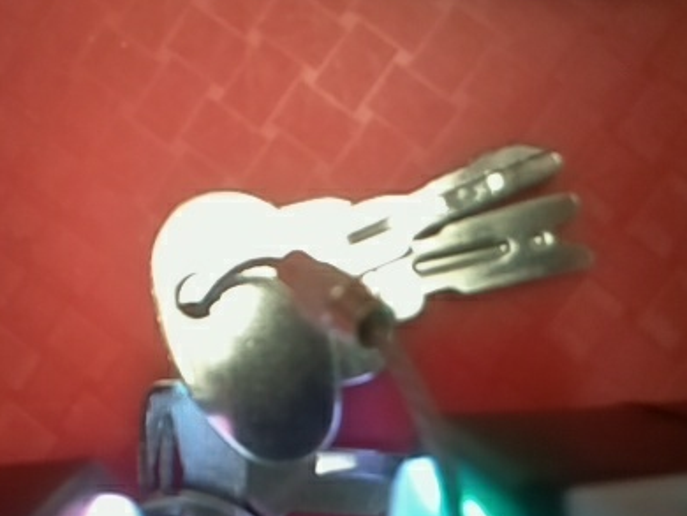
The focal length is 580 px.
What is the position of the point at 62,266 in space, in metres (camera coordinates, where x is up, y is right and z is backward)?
(-0.001, -0.037, -0.072)

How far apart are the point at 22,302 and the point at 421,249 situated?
0.172 feet

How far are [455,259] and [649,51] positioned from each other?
35 millimetres

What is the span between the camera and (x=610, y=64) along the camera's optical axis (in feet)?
0.245

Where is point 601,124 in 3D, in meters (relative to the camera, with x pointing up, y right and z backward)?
(0.016, 0.031, -0.075)

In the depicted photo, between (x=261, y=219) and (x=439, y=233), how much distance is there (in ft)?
0.071

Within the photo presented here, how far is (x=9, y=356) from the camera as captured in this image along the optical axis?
0.072m

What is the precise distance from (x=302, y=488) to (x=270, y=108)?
0.048 m

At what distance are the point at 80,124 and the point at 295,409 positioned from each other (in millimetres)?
45

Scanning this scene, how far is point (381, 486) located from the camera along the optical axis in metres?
0.074

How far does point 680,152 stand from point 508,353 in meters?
0.032

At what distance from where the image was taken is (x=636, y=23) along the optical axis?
0.075 metres

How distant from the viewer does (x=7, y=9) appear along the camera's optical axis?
0.233 feet

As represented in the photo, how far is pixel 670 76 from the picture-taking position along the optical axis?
7.5 cm

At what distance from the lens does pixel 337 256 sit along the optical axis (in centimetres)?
7.2

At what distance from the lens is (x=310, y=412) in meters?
0.070

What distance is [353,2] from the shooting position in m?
0.073

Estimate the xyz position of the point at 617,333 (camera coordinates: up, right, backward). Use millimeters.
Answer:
(-9, 34, -75)
